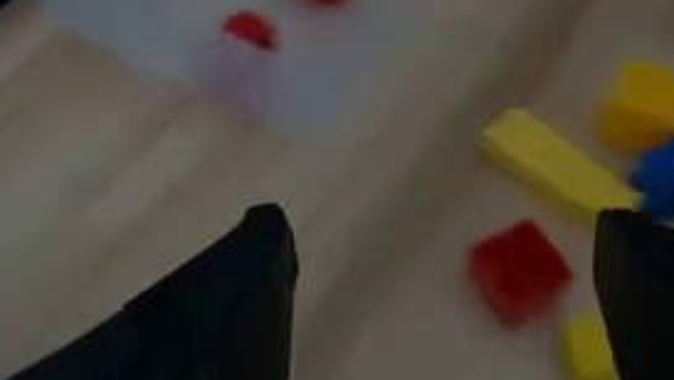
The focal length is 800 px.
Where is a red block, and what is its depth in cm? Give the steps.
Position in the image: (519, 272)
Endpoints: (494, 236), (544, 310)
Size in the image = √((544 - 494)² + (310 - 236)²) = 89 px
Real size ≈ 3.5 cm
Distance from the camera = focal length × real size / size in the image = 800 × 3.5 / 89 = 31.5 cm
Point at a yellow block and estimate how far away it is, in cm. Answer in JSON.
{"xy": [586, 349], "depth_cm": 31.2}
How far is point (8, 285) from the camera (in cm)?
34.2
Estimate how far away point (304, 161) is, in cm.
38.1
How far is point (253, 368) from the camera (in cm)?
8.2
